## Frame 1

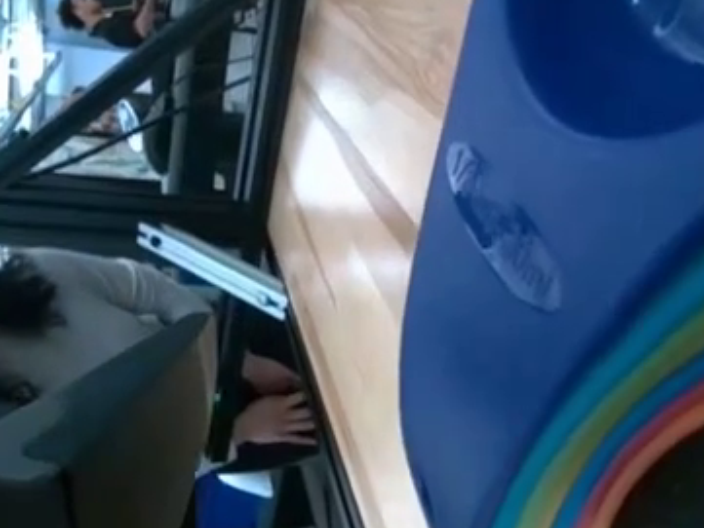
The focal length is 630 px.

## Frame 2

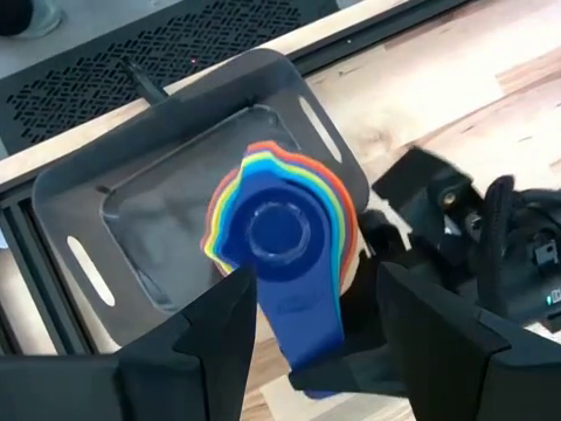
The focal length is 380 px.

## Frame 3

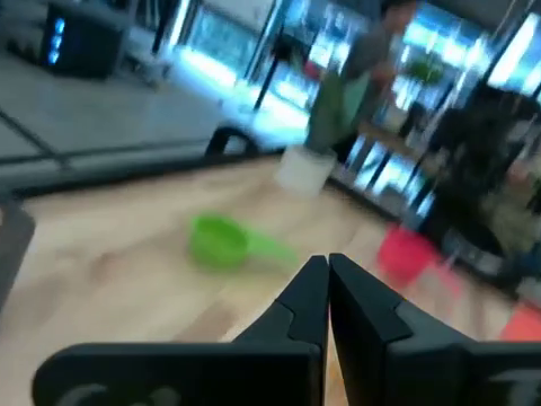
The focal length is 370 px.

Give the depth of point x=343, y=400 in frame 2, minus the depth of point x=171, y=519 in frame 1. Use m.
0.228 m.
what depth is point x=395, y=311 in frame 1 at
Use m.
0.222 m.
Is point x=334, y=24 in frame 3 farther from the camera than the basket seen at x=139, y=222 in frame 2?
Yep.
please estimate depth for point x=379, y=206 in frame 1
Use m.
0.238 m.
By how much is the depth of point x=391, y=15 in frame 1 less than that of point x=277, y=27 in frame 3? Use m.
3.605 m.
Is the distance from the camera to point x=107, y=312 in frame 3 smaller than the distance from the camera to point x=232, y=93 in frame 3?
Yep.
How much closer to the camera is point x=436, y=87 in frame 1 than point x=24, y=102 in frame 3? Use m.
2.130 m.
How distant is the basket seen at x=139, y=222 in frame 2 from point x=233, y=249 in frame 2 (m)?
0.163 m.
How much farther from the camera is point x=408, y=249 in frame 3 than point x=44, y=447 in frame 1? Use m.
0.524 m.
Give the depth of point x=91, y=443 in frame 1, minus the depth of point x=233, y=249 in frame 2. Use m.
-0.127 m.
